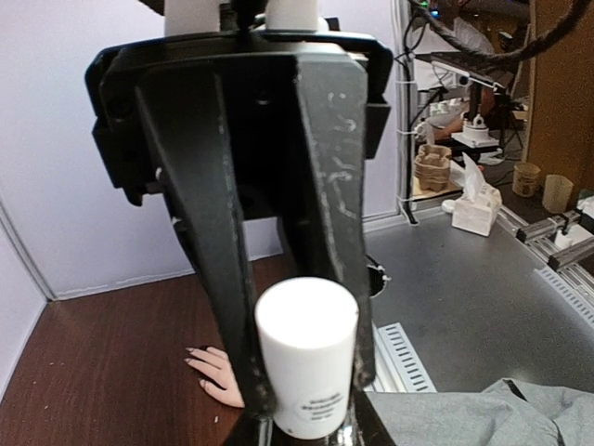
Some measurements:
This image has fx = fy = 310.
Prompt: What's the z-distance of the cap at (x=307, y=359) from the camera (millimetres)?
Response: Depth: 43 mm.

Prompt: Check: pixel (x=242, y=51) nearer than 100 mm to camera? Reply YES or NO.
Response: YES

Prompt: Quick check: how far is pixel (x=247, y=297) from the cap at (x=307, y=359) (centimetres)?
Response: I get 1.8 cm.

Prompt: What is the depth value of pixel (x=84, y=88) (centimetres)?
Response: Close to 48.2 cm.

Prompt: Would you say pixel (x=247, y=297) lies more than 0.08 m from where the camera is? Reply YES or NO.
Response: NO

